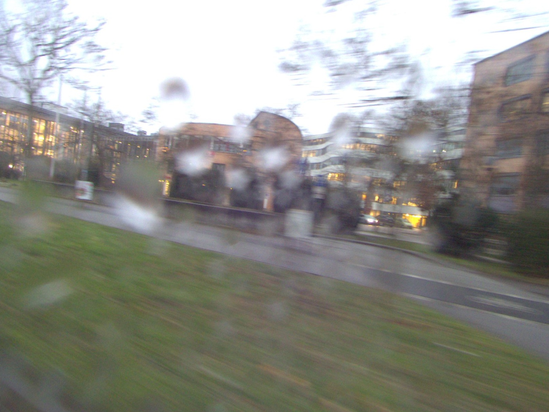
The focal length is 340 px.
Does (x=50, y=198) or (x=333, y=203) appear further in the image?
(x=50, y=198)

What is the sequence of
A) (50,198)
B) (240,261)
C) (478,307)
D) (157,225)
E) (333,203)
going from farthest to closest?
1. (50,198)
2. (333,203)
3. (157,225)
4. (240,261)
5. (478,307)

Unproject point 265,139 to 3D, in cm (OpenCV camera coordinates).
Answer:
(-53, -388, 2088)

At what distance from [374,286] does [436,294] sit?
4.14ft

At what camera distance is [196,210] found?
15991mm

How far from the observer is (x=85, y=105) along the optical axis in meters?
26.4

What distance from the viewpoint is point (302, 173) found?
1082cm

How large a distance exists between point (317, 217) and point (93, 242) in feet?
47.0

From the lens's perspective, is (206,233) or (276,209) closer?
(206,233)

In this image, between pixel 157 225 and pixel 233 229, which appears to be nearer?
pixel 157 225

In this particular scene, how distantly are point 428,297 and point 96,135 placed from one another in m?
29.5

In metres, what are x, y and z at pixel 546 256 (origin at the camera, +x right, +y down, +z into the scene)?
(8.16, 1.47, 9.99)

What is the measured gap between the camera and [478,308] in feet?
20.3

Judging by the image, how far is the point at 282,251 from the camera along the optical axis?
33.4 ft

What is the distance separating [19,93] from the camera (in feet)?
38.9

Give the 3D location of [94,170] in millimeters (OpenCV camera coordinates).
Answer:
(-16063, -2996, 30622)

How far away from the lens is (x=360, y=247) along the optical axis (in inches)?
528

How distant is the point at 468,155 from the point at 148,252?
1045 centimetres

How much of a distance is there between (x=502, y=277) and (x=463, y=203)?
12.7 feet

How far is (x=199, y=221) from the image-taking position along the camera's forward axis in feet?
52.0

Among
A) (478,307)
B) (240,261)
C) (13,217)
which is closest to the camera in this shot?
(478,307)

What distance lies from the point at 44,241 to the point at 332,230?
13025 mm

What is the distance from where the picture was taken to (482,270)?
10498mm
